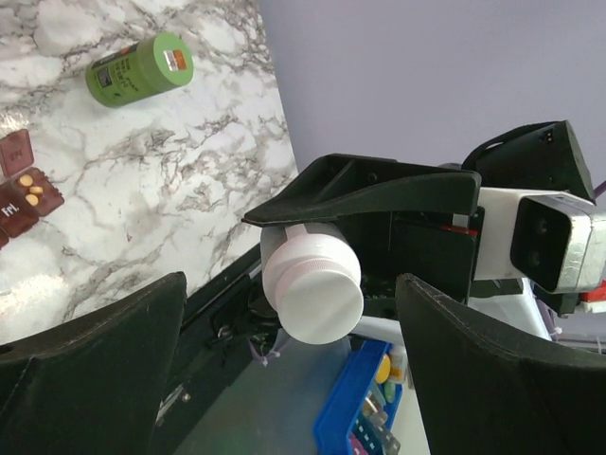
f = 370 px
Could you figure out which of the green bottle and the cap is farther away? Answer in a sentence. As for the green bottle and the cap, the farther away is the green bottle.
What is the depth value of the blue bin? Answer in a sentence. Seen from the camera, the blue bin lies at a depth of 80.1 cm.
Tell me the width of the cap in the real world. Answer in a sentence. The estimated width of the cap is 3.9 cm.
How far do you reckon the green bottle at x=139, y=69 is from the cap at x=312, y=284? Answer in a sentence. The distance of the green bottle from the cap is about 30.1 cm.
